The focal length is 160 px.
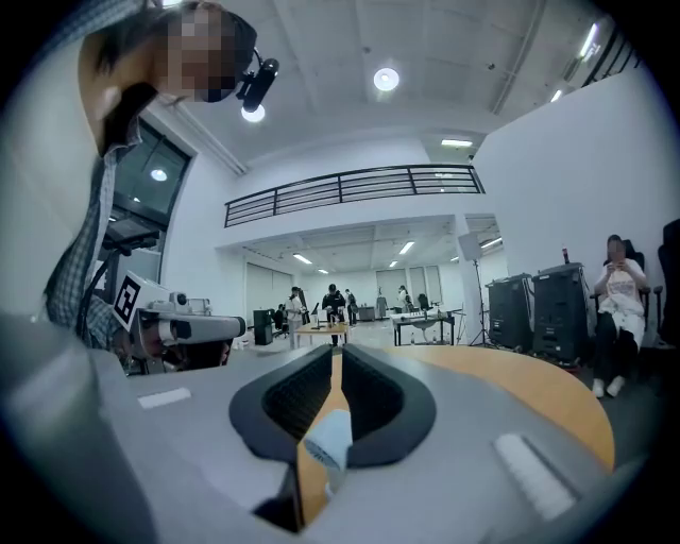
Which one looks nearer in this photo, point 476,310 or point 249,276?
point 476,310

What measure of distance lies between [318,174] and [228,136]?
2283 millimetres

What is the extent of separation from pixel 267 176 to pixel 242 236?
5.079ft

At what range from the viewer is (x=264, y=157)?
3.231 meters

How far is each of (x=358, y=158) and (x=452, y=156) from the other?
322.6 cm

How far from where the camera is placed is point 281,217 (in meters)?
2.821

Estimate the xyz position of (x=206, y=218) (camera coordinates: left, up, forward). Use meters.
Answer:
(2.841, 1.043, 2.716)

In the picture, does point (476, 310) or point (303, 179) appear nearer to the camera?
point (476, 310)

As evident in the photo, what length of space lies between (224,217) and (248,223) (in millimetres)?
957

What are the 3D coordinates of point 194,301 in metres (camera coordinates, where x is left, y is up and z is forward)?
(2.757, -0.640, 2.363)

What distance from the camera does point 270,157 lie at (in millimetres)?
3263

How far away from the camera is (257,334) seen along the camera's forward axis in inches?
147.98

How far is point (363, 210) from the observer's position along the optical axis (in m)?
2.586

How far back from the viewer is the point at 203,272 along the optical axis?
2.655 m

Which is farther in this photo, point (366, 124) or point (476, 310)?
point (366, 124)

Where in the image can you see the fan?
[327,440]

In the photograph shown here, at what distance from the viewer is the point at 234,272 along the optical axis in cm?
354.6

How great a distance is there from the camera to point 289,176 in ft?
10.310
